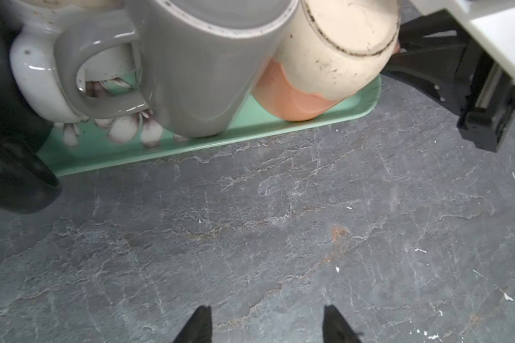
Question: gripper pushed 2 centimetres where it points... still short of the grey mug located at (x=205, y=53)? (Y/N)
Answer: Y

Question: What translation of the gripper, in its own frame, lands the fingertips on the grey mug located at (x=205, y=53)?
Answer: Using the gripper's own axes, the move from the fingertips to the grey mug located at (x=205, y=53) is 2.4 centimetres to the left, 7.9 centimetres up and 5.4 centimetres forward.

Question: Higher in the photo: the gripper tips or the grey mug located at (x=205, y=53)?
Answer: The grey mug located at (x=205, y=53) is higher in the photo.

